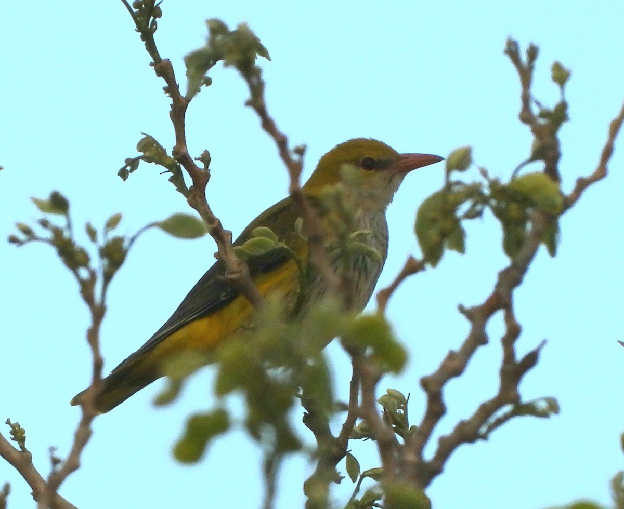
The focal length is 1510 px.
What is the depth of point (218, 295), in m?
0.792
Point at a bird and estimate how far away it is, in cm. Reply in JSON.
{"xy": [278, 267], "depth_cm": 79.9}
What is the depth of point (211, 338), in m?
0.787
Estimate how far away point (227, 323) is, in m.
0.789
